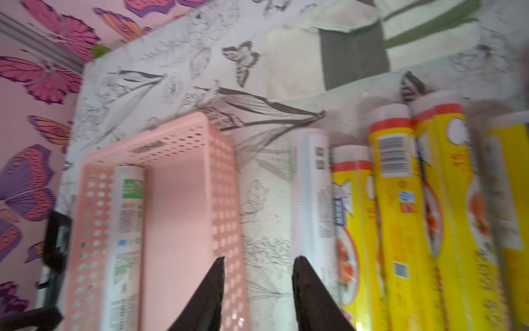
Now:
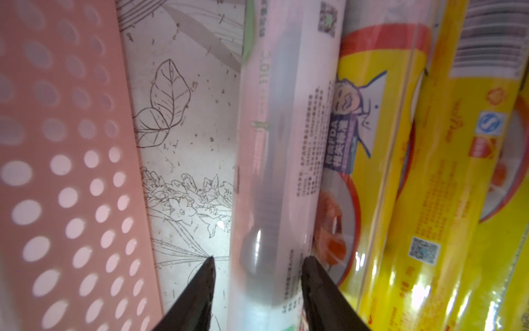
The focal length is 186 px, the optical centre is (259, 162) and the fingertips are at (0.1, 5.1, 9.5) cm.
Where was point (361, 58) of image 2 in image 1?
[339, 174]
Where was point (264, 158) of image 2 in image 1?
[302, 220]
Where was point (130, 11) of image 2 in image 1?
[240, 162]
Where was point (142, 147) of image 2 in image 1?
[242, 223]
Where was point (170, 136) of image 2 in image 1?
[256, 216]
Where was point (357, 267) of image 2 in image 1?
[362, 281]
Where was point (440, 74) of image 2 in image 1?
[377, 177]
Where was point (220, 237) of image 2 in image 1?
[285, 278]
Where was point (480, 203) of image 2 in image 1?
[421, 237]
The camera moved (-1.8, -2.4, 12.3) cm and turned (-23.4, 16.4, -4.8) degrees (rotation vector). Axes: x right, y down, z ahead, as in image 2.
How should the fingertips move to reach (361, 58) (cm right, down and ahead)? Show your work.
Match in image 1: (339, 174)
Lens distortion: small
With the camera's turn undone = (339, 174) rotated by (23.4, -16.4, 4.8) degrees = (285, 102)
Shift in x = 285 − 361 = -76 px
Pixels from centre = 285 − 259 = 26 px
Depth = (focal length × move right − pixels from centre × move ahead) ÷ shift = (186 × (-1.8) − 26 × 12.3) ÷ (-76) = (-334.8 − 319.8) ÷ (-76) = -654.6 ÷ (-76) = 8.6 cm
Right of the camera ≈ 4.7 cm
Down from the camera ≈ -4.5 cm
Offset = (right, down, depth) − fingertips = (4.7, -4.5, 8.6) − (0.1, 5.1, 9.5) = (4.6, -9.6, -0.9) cm
Would the fingertips close on that exact spot? no
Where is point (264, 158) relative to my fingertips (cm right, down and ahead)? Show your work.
Match in image 1: (302, 220)
Lens distortion: small
With the camera's turn undone = (302, 220) rotated by (23.4, -16.4, 4.8) degrees = (245, 142)
Shift in x = 245 − 264 = -19 px
Pixels from centre = 245 − 259 = -14 px
Depth = (focal length × move right − pixels from centre × move ahead) ÷ shift = (186 × (-1.8) − (-14) × 12.3) ÷ (-19) = (-334.8 − (-172.2)) ÷ (-19) = -162.6 ÷ (-19) = 8.6 cm
Right of the camera = (x − centre x) × depth ÷ focal length = (264 − 259) × 8.6 ÷ 186 = 0.2 cm
Down from the camera = (y − centre y) × depth ÷ focal length = (158 − 162) × 8.6 ÷ 186 = -0.2 cm
Offset = (right, down, depth) − fingertips = (0.2, -0.2, 8.6) − (0.1, 5.1, 9.5) = (0.1, -5.3, -0.9) cm
Would the fingertips close on that exact spot? no
